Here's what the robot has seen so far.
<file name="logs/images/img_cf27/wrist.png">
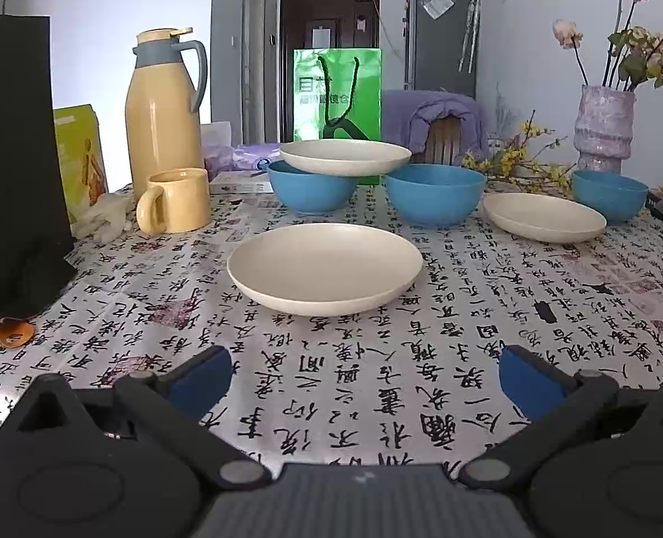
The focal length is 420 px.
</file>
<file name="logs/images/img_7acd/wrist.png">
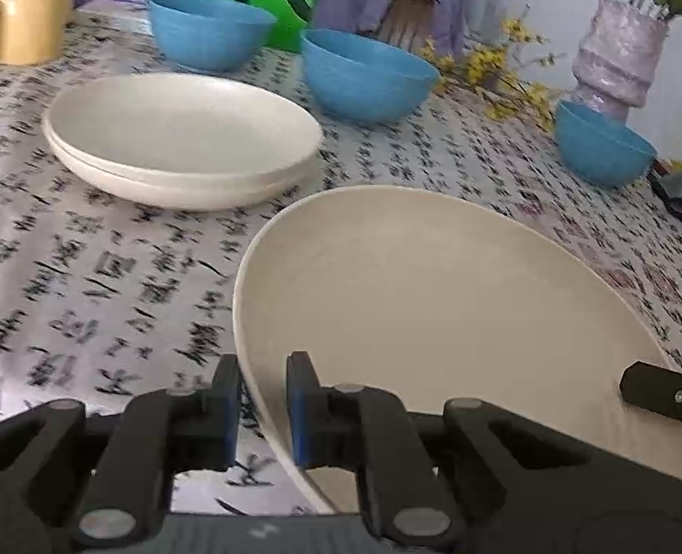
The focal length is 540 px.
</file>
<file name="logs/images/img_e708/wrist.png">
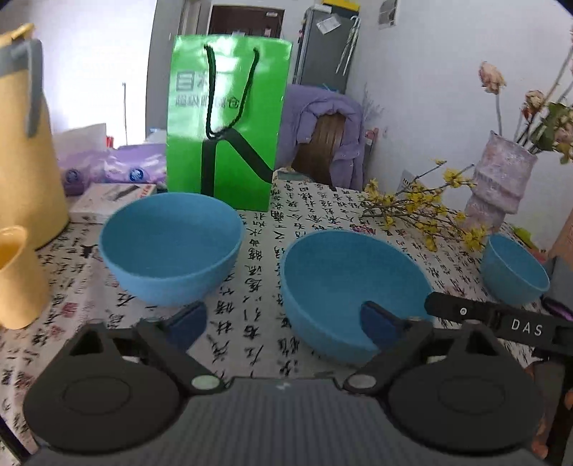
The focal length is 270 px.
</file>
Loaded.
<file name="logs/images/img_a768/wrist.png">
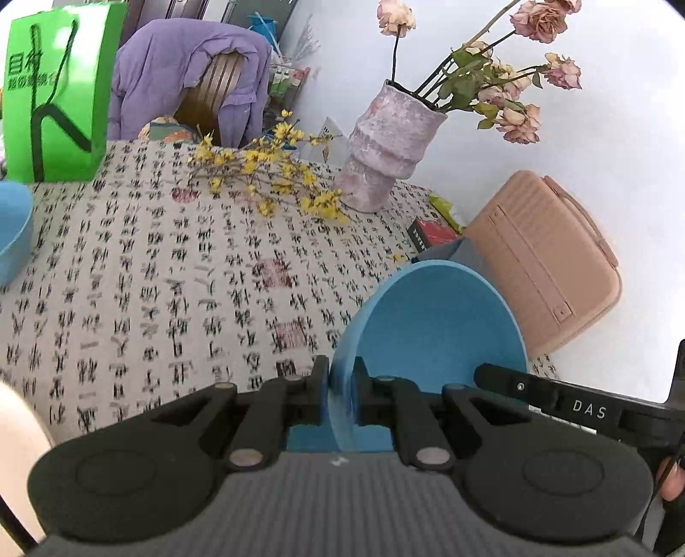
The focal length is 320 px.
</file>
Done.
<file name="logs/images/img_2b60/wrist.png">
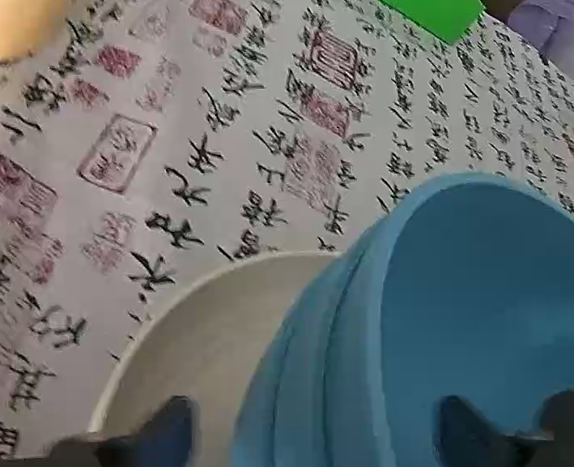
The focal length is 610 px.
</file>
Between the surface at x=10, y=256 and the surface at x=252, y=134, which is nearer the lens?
surface at x=10, y=256
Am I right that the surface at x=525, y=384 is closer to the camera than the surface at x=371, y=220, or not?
yes
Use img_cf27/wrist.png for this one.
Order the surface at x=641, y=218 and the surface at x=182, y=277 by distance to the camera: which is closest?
surface at x=182, y=277
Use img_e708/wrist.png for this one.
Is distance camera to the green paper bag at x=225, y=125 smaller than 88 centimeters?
yes
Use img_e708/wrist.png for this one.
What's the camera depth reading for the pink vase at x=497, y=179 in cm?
40.8
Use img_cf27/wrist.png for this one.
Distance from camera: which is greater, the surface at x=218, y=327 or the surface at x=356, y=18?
surface at x=356, y=18
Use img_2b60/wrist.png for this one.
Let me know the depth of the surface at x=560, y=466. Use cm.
8.1
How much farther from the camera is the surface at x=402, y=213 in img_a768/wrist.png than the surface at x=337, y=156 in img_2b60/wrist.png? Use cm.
33.4
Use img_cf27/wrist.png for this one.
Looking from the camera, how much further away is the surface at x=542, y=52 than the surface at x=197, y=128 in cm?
101.9
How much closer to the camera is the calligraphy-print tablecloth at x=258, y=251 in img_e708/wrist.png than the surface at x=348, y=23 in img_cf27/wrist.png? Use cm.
403.8
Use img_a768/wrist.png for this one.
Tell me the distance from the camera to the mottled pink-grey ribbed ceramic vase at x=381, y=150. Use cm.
50.2
